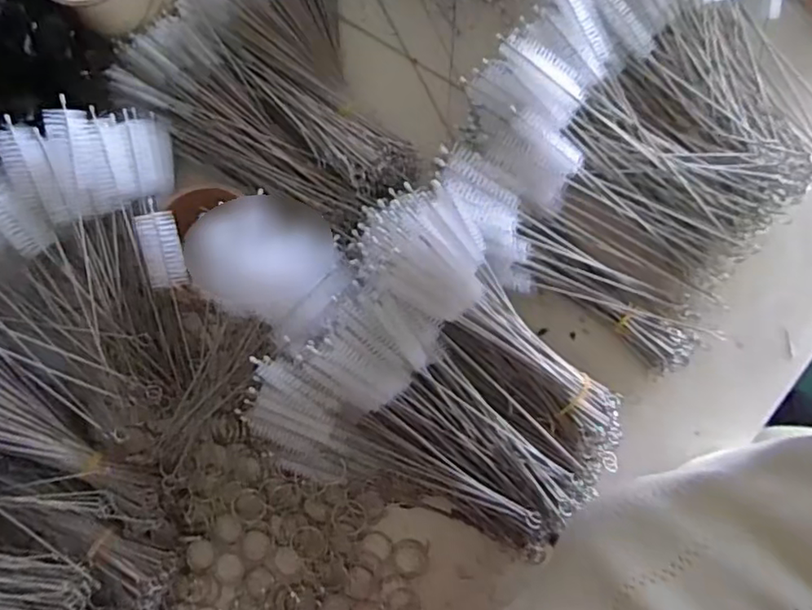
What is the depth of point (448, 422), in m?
0.348
